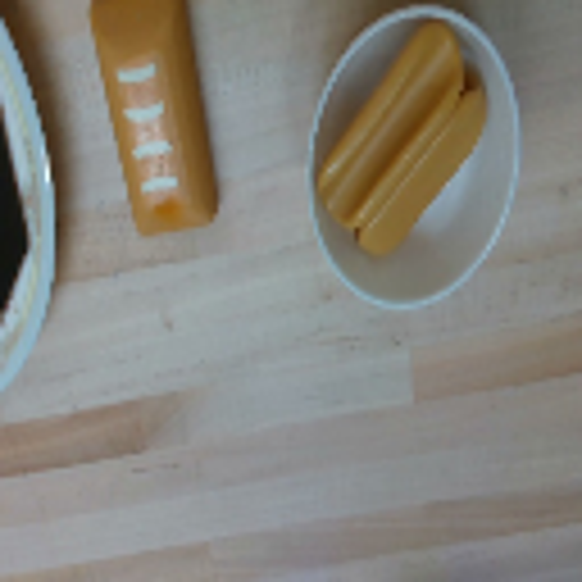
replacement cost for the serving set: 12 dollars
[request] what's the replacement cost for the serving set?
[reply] it's 12 dollars.
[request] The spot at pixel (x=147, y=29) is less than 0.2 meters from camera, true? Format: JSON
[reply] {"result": false}
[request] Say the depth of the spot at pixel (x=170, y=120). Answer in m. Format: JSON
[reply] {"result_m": 0.287}
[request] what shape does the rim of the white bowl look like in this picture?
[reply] it looks like an oval.
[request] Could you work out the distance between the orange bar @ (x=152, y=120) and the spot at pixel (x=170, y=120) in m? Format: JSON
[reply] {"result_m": 0.009}
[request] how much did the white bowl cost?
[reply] i can't tell the bowl's price from the photo.
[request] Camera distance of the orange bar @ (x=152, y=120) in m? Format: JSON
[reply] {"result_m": 0.286}
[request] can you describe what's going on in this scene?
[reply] the camera is looking down at a light wooden surface. there's a white bowl with orange-brown pieces inside, and a similarly coloured block with pale marks on it nearby. part of something with a pale rim and a dark middle shows at the left edge.
